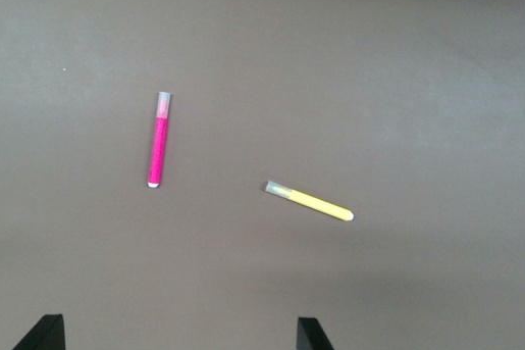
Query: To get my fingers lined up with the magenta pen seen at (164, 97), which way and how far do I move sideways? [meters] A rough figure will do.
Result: 0.05m left
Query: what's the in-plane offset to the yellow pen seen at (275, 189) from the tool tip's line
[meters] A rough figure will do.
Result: 0.11m right and 0.00m up
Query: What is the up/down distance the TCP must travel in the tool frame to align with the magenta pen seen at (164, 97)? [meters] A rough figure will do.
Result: 0.13m up
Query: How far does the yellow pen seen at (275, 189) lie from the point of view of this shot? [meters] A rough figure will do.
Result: 0.57m
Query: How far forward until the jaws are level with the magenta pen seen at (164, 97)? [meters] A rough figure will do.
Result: 0.40m
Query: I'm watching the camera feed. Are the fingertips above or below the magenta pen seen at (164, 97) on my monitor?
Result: below
